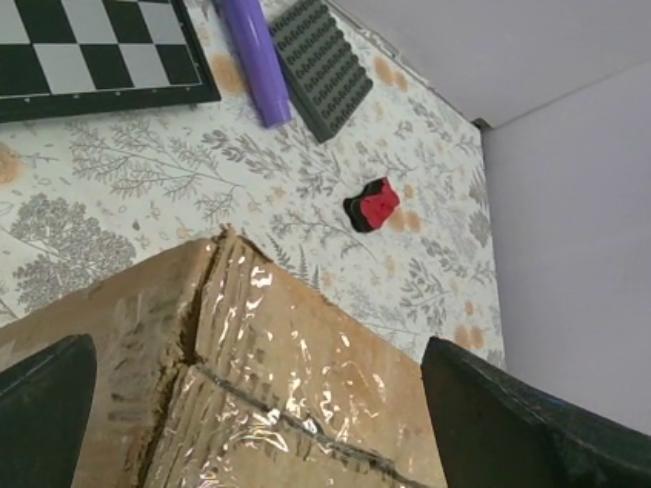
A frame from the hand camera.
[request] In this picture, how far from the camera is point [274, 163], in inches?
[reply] 22.8 inches
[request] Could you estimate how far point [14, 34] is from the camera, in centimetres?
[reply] 38.2 centimetres
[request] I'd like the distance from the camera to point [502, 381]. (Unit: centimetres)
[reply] 11.5 centimetres
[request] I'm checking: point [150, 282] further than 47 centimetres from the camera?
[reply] No
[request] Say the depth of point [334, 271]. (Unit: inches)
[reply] 23.8 inches
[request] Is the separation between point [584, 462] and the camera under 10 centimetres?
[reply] Yes
